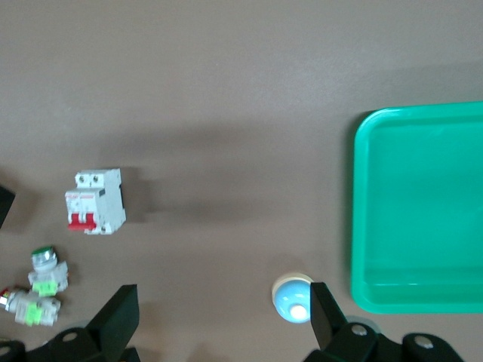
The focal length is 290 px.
Question: Which vertical line of a 3x3 composition grid lies closer to the breaker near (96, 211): right or left?
Answer: Left.

Question: If the arm reached for the image centre instead of the breaker, which way would it be off from the breaker, left or right?
Answer: Right.

Question: Sorting detections by x descending, would the green tray near (418, 220) come after or before an object sitting exactly at the image centre?
Answer: Before.

